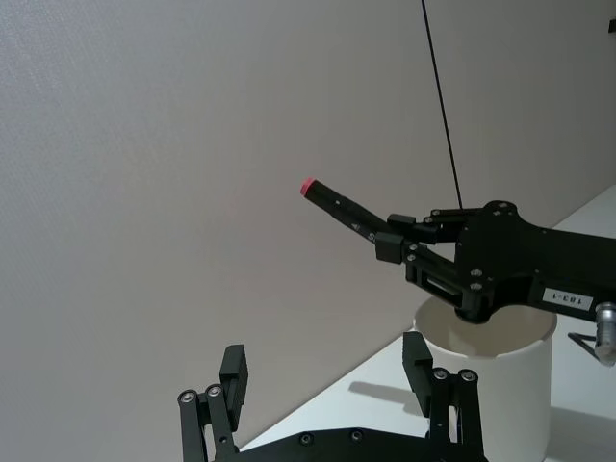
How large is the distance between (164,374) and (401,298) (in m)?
0.26

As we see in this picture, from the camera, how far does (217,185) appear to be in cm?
31.5

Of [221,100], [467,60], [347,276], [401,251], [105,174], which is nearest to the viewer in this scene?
[401,251]

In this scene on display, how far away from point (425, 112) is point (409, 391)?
0.968ft

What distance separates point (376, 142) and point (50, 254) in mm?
302

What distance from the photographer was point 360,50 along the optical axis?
37.2 cm

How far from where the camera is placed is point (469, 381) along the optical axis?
14.9cm

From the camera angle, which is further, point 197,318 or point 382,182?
point 382,182

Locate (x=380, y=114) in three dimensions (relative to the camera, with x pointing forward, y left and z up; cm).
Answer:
(39.2, -7.4, 11.5)

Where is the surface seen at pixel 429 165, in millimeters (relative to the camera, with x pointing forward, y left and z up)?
(434, -138, 69)

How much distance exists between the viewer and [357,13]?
1.204 ft

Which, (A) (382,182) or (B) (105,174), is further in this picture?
(A) (382,182)

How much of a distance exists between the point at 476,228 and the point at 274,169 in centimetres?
18.1

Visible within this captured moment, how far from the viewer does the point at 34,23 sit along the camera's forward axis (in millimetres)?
244

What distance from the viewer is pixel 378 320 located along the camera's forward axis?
1.376 ft

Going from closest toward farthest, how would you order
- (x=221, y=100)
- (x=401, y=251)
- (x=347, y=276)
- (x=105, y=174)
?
(x=401, y=251) < (x=105, y=174) < (x=221, y=100) < (x=347, y=276)

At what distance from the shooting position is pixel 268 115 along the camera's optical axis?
33.1 centimetres

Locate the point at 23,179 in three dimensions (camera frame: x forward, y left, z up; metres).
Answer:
(0.248, 0.189, 0.030)

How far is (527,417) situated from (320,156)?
0.848 ft

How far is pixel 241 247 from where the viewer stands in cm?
33.0

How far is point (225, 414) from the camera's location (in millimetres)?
144

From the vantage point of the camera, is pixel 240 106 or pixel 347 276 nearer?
pixel 240 106

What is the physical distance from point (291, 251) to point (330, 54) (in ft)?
0.62
